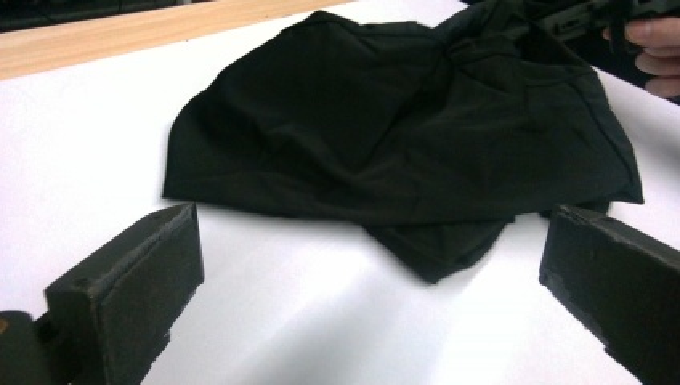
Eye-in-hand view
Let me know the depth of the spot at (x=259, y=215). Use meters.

around 0.182 m

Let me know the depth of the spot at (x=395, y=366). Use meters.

around 0.147 m

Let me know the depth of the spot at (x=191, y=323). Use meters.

around 0.141 m

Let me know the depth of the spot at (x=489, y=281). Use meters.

around 0.186 m

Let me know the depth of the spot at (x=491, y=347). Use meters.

around 0.162 m

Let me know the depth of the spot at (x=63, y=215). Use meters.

around 0.160 m

